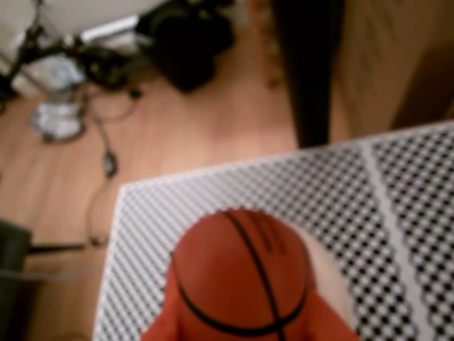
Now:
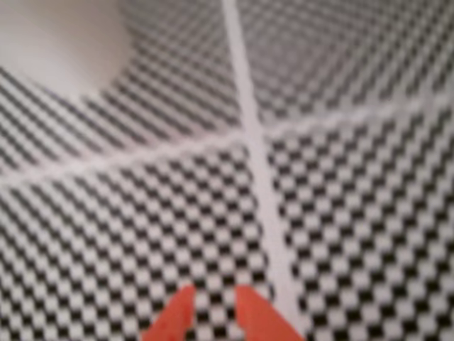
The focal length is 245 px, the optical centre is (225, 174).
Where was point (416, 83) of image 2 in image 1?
out of view
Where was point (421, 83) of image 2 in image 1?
out of view
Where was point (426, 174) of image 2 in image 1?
out of view
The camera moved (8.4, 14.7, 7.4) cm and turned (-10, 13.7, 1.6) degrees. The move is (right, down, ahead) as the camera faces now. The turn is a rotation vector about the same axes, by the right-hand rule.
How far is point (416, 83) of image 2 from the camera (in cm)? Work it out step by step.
Same point in image 1: out of view, so can't triangulate
Depth by eye ≈ 11.9 cm
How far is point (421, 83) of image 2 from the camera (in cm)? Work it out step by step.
Same point in image 1: out of view, so can't triangulate
Depth by eye ≈ 11.7 cm
